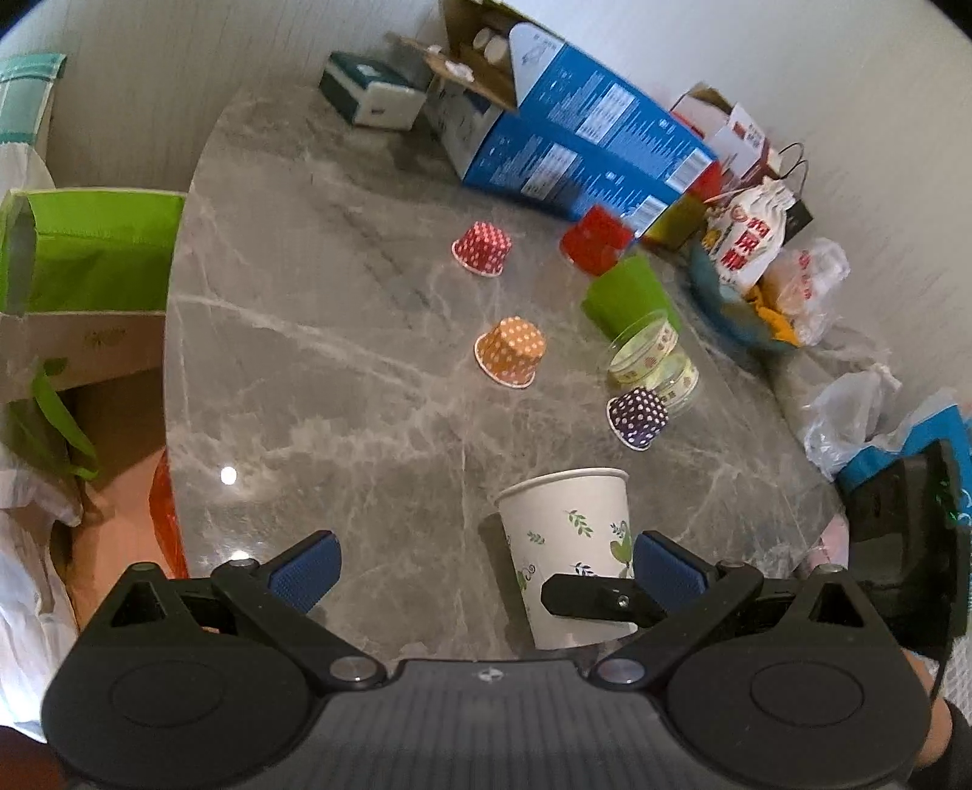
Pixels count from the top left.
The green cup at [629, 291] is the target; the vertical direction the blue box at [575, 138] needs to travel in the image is down.
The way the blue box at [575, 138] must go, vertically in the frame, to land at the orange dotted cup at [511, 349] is down.
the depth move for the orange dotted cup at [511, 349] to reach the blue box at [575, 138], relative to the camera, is farther
